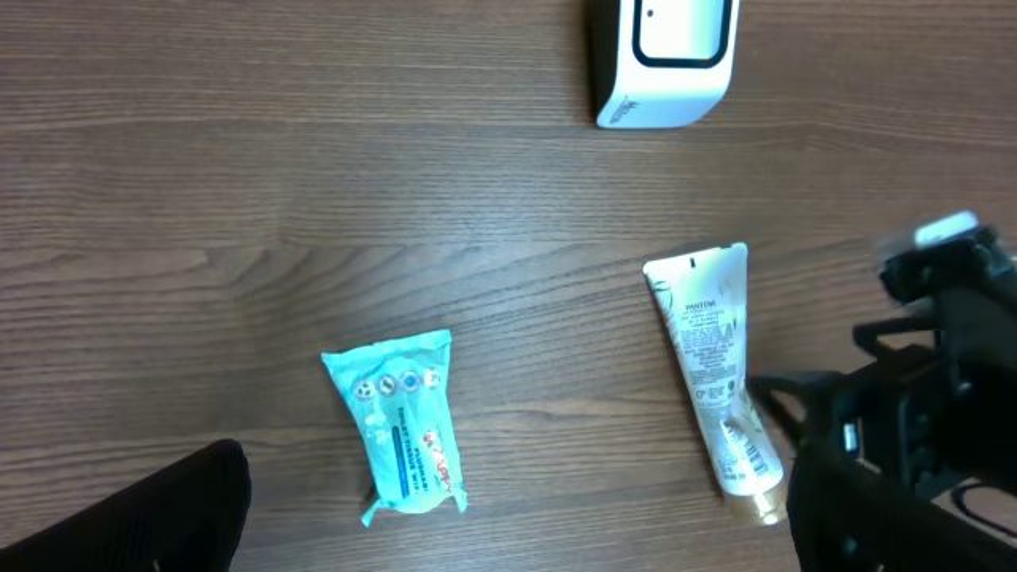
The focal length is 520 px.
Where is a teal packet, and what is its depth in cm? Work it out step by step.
Position in the image: (390, 374)
Endpoints: (385, 342), (419, 512)
Size in pixels = sqrt((419 - 385)^2 + (512 - 342)^2) = 173 px
Physical size ≈ 11.6 cm
Depth = focal length * physical size / size in pixels = 520 * 11.6 / 173 = 34.9 cm
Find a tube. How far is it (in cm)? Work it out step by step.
Position in the image: (696, 280)
Endpoints: (694, 253), (737, 515)
Size in pixels = sqrt((737 - 694)^2 + (515 - 253)^2) = 266 px
Physical size ≈ 20.9 cm
Depth = focal length * physical size / size in pixels = 520 * 20.9 / 266 = 40.9 cm
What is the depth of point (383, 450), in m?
0.341
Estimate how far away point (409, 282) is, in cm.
37.5
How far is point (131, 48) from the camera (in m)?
0.343
